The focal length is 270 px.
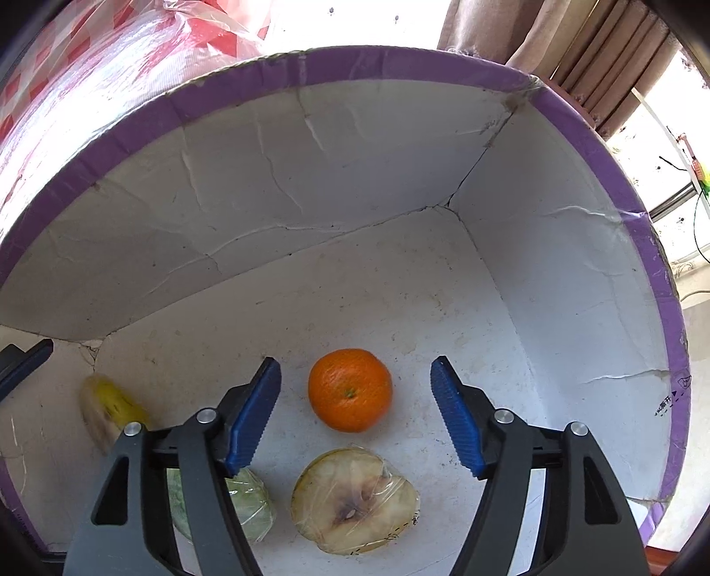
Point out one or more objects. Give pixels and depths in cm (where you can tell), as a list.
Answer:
- box [574, 119]
- orange [351, 390]: 11.4 cm

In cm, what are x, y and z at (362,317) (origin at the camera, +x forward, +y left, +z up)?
(15.5, -0.3, -1.4)

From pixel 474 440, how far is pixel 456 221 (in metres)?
0.148

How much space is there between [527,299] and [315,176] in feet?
0.462

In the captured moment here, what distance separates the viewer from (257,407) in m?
0.086

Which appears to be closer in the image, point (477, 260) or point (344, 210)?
point (344, 210)

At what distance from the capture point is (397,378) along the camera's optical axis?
0.148 m

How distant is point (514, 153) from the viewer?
109 mm

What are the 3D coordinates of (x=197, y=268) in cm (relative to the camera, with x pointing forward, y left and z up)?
(13.0, 8.7, 1.4)

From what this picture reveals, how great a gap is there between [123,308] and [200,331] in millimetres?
54

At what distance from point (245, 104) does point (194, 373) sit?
14.1cm

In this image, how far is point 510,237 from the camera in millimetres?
142

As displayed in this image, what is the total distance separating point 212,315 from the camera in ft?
0.479

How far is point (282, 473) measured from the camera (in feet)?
0.416

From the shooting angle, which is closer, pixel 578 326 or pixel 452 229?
pixel 578 326

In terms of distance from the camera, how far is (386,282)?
0.162 metres

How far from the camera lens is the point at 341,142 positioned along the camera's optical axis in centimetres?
9.8
